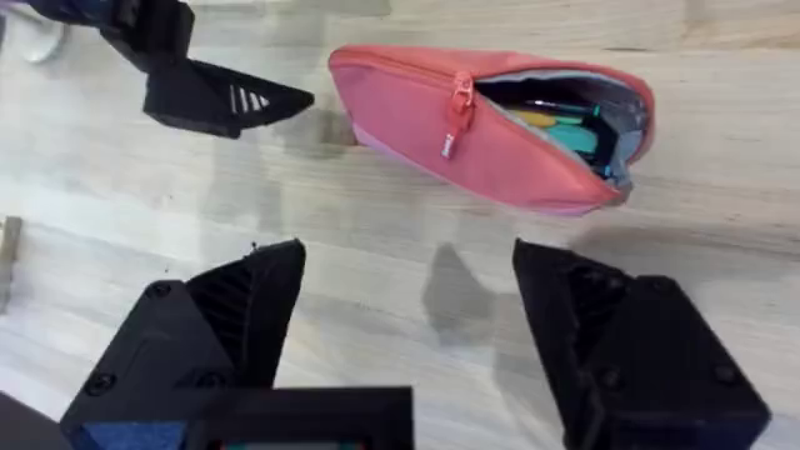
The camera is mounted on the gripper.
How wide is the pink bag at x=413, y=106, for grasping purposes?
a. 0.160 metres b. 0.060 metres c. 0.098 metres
c
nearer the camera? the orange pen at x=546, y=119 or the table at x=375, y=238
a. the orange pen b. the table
a
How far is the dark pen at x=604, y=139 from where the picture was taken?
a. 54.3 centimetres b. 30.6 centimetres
b
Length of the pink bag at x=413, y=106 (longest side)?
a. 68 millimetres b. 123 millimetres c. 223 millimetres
c
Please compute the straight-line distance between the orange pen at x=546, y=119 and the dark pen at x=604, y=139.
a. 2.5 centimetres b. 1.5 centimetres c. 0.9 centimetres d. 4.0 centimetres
d
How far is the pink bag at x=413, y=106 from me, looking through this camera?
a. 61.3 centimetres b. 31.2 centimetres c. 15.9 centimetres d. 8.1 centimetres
b
